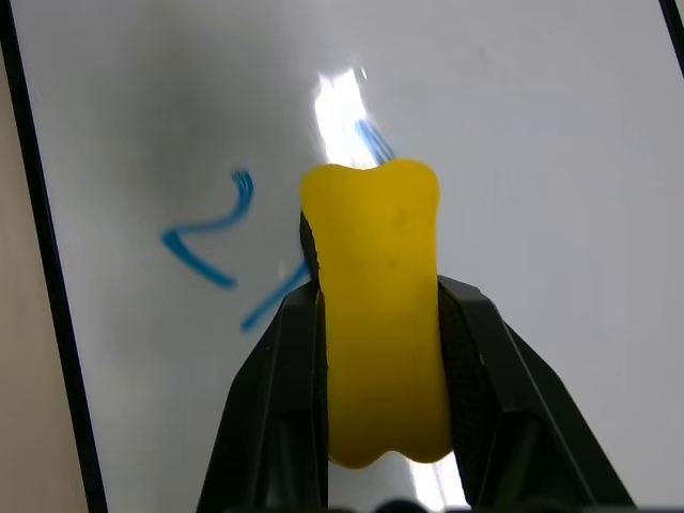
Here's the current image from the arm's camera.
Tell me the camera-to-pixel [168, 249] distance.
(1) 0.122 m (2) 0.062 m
(1) 0.122 m
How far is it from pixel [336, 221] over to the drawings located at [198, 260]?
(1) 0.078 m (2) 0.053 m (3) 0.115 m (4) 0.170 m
(2) 0.053 m
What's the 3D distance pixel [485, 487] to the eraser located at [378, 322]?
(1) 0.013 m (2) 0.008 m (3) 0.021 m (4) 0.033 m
(4) 0.033 m
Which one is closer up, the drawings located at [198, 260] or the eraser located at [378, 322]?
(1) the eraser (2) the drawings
(1) the eraser
